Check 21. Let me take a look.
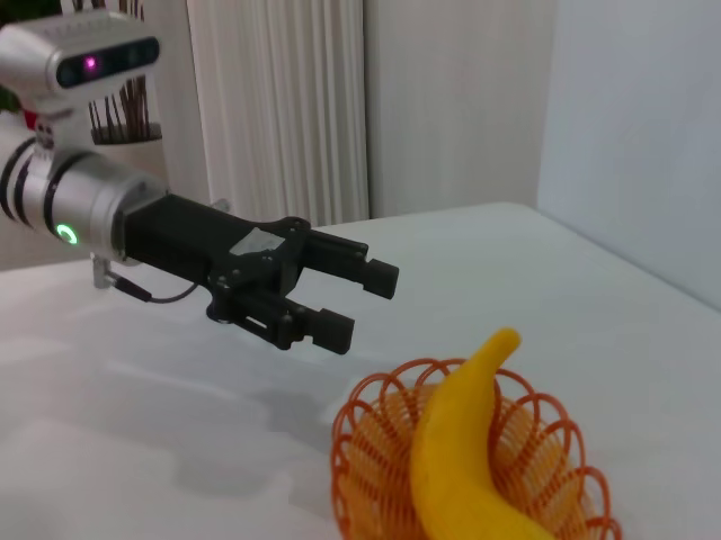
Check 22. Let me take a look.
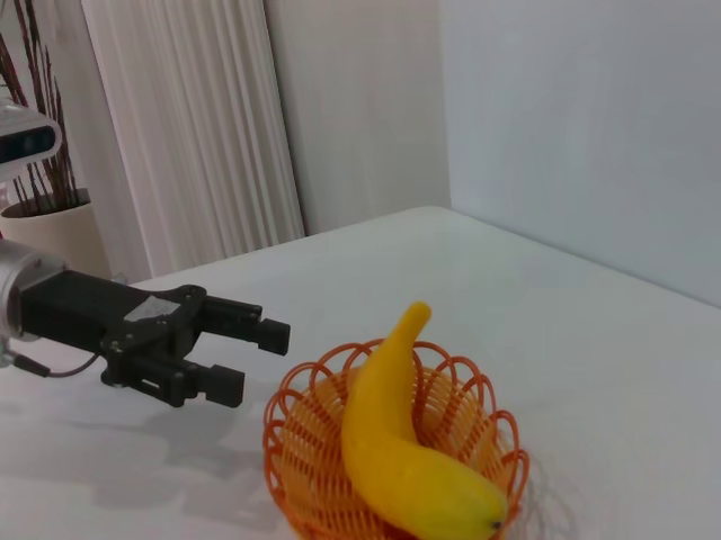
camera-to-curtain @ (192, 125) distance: 1694 mm
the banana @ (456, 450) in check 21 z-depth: 322 mm
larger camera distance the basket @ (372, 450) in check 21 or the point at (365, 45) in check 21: the point at (365, 45) in check 21
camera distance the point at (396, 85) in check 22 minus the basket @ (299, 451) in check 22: 853 mm
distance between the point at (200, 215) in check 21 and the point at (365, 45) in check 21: 1474 mm
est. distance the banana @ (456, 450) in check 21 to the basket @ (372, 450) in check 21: 53 mm
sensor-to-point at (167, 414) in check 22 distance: 459 mm
